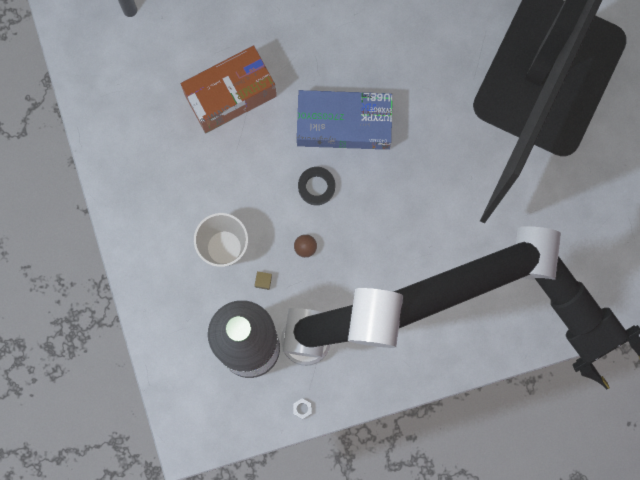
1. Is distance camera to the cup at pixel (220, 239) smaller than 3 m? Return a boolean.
true
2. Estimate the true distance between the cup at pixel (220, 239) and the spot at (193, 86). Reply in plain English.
Around 0.2 m, point to point.
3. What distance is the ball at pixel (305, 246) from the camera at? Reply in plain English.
Depth: 2.0 m.
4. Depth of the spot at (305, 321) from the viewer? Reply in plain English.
1.8 m or so.
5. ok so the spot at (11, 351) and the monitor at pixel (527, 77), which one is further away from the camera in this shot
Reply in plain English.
I'd go with the spot at (11, 351).
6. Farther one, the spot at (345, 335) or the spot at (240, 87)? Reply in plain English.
Probably the spot at (240, 87).
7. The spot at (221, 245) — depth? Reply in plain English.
It's about 2.1 m away.
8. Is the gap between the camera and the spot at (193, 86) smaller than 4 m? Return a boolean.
true
